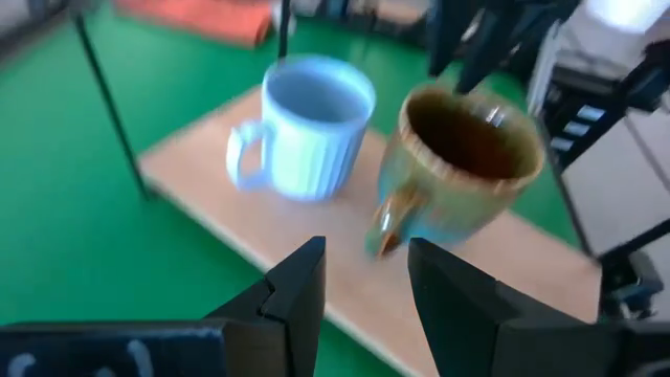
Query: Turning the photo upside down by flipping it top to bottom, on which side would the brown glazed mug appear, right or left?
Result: right
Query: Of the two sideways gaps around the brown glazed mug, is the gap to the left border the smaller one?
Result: no
